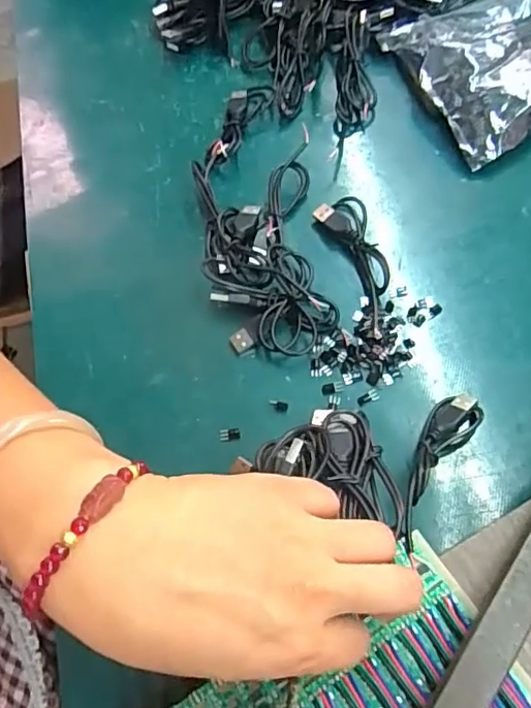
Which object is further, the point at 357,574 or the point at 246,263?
the point at 246,263

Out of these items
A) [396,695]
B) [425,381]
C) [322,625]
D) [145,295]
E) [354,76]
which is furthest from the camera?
[354,76]

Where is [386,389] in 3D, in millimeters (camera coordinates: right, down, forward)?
(75, 22, 356)

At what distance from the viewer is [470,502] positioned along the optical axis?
0.322 metres

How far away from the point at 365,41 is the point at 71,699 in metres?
0.489

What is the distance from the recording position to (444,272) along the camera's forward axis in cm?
38.7

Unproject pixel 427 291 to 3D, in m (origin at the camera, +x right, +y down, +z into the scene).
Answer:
(0.107, -0.041, 0.382)

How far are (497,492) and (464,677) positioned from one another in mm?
111

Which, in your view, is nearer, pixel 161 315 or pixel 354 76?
pixel 161 315

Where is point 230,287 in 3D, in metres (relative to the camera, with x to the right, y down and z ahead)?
(-0.022, -0.042, 0.375)

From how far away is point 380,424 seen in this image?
34.9cm

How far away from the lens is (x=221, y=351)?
373mm

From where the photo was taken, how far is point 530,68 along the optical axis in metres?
0.408

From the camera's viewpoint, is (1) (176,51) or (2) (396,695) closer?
(2) (396,695)

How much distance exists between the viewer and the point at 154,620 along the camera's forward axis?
0.646 feet

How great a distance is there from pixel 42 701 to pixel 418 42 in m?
0.514

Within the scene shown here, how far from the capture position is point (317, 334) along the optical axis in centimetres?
37.1

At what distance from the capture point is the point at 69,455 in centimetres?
22.5

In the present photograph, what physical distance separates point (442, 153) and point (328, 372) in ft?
0.655

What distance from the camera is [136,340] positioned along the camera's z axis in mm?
379

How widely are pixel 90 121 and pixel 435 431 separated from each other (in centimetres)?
35.5

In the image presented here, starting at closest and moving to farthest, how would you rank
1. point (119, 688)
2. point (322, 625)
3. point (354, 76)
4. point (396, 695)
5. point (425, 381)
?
point (322, 625) → point (396, 695) → point (119, 688) → point (425, 381) → point (354, 76)

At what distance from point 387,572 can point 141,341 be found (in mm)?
219
